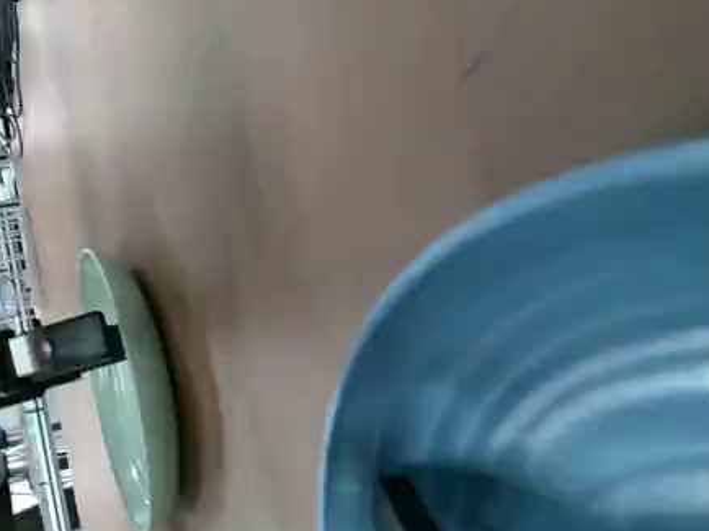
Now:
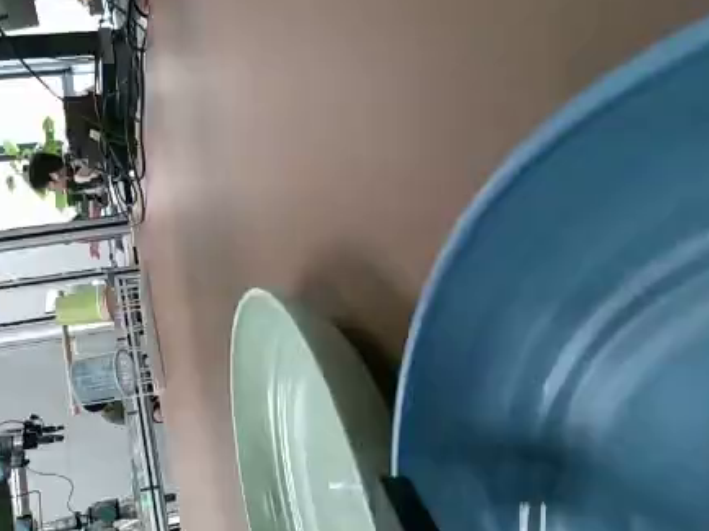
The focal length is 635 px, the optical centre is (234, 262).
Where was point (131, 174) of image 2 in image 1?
[9, 111]
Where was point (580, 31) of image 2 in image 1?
[213, 89]
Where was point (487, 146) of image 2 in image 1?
[193, 134]
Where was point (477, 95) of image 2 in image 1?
[189, 107]
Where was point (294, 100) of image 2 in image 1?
[120, 84]
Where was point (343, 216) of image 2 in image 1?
[146, 164]
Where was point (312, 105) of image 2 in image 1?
[129, 90]
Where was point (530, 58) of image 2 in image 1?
[202, 95]
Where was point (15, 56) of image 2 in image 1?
out of view
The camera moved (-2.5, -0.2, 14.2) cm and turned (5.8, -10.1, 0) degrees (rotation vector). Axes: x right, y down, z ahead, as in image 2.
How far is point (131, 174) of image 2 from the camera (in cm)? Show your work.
Match in image 1: (9, 111)
Lens distortion: small
With the camera's turn undone = (9, 111) rotated by (-5.8, 10.1, 0) degrees = (132, 183)
Shift in y = 183 − 174 = 9 px, too small to triangulate
Estimated depth ≈ 123.8 cm
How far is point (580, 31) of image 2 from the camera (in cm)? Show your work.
Match in image 1: (213, 89)
Lens distortion: small
With the camera's turn undone = (213, 89) rotated by (-5.8, 10.1, 0) degrees = (325, 155)
Shift in x = 325 − 580 = -255 px
Pixels from centre = 325 − 234 = 91 px
Depth = (focal length × move right − pixels from centre × move ahead) / shift = (635 × (-2.5) − 91 × 14.2) / (-255) = (-1587.5 − 1292.2) / (-255) = -2879.7 / (-255) = 11.3 cm
